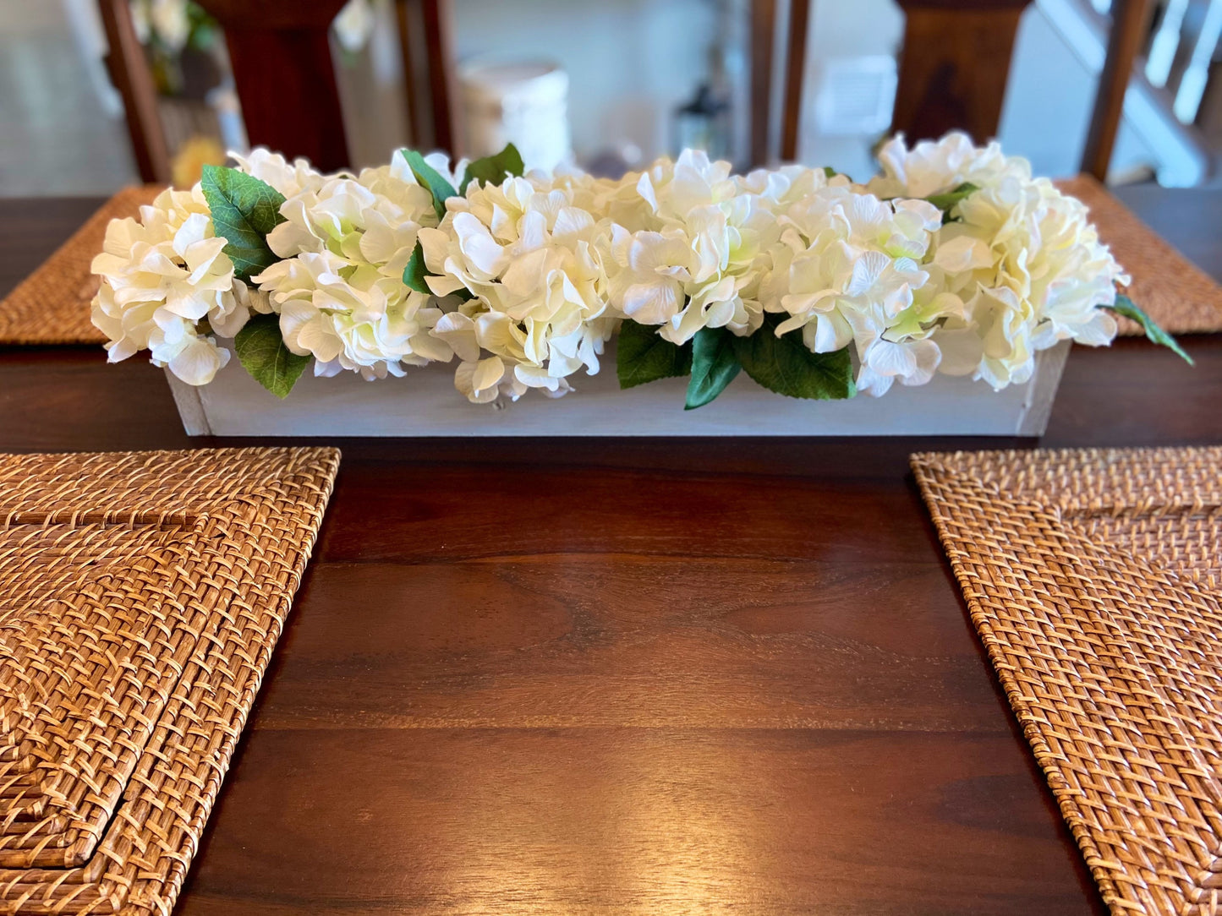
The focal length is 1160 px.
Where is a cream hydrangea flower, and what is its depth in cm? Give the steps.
Position in the image: (1005, 258)
Opposite edges: (931, 140), (1056, 340)
Size in pixels = sqrt((1056 - 931)**2 + (340 - 140)**2) = 236 px
Actual size ~ 13.5 cm
Distance from the camera = focal length * actual size / size in pixels = 1160 * 13.5 / 236 = 66.4 cm
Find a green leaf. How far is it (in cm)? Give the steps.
Position in the image: (794, 364)
Opposite edges: (735, 340), (856, 389)
Size in pixels = sqrt((856 - 735)**2 + (389 - 340)**2) = 131 px
Actual size ~ 7.3 cm
Distance from the camera = focal length * actual size / size in pixels = 1160 * 7.3 / 131 = 64.6 cm
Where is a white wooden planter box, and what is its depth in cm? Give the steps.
Position in the image: (612, 409)
Opposite edges: (178, 409), (1046, 409)
Size in pixels = 1046 - 178 = 868 px
Actual size ~ 53.6 cm
Distance from the camera = focal length * actual size / size in pixels = 1160 * 53.6 / 868 = 71.6 cm
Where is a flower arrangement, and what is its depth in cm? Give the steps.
Position in the image: (614, 273)
Opposite edges: (101, 273), (1120, 273)
Size in pixels = 1120 - 101 = 1019 px
Actual size ~ 56.1 cm
Distance from the camera = focal length * actual size / size in pixels = 1160 * 56.1 / 1019 = 63.9 cm
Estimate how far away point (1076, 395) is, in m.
0.773
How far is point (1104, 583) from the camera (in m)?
0.612
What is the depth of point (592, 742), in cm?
55.2
